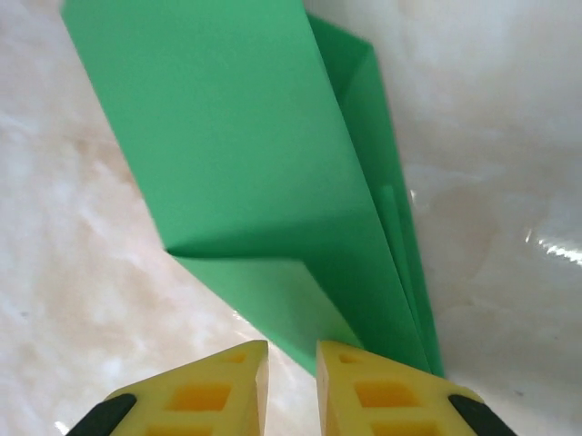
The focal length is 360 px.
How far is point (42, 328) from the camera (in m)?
0.182
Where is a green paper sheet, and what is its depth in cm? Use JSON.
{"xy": [215, 91], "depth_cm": 9.6}
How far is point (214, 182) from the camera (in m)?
0.102
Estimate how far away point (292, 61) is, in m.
0.087
